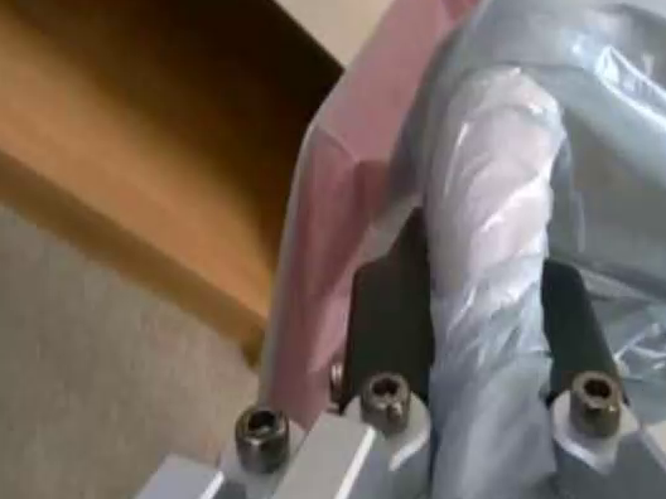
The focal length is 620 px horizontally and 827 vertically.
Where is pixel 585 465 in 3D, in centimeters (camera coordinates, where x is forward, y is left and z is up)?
(8.4, -3.6, -2.3)

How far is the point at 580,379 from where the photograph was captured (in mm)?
86

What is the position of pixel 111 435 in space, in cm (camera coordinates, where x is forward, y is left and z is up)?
(49.3, 16.7, -10.6)

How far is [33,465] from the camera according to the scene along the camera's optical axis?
451mm

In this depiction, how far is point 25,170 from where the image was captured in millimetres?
453

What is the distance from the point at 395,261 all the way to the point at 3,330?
43.0 cm

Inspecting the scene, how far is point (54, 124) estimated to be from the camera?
1.546 feet

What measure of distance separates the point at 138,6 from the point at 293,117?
0.166m

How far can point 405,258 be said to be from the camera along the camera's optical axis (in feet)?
0.372

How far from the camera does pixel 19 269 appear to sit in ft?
1.597

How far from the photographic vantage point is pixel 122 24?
1.771 feet

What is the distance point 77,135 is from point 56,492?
0.192 meters

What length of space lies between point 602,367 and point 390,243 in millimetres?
49

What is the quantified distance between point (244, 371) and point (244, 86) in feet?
0.672

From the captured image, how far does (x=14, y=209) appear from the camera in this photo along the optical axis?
1.620 feet

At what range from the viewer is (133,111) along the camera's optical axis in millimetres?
520

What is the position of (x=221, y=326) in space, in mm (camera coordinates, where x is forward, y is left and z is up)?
(561, 97, -51)
